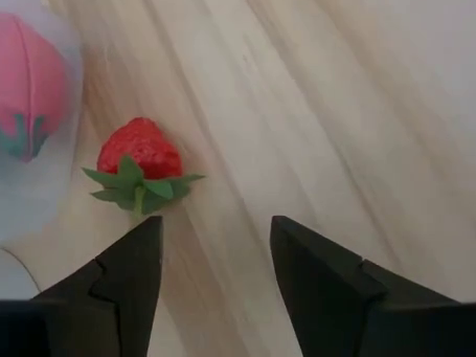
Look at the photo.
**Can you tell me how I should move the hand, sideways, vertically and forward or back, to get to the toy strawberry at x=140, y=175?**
1.1 inches left; 0.4 inches up; 0.8 inches forward

